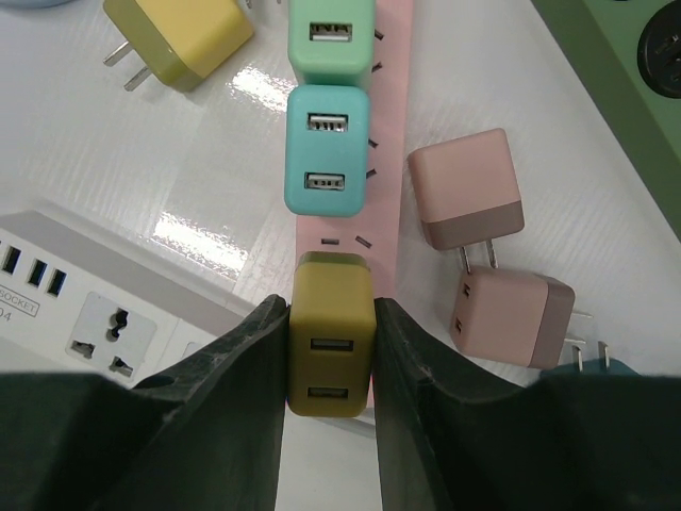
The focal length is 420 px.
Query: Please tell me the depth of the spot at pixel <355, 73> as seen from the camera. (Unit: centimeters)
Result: About 12.4 cm
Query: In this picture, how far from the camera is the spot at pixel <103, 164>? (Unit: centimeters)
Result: About 20.3 cm
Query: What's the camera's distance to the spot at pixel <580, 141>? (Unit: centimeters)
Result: About 19.6 cm
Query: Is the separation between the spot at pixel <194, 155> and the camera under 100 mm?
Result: No
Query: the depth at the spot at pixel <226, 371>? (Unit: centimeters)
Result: About 7.6 cm
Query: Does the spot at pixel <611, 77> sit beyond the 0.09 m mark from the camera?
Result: Yes
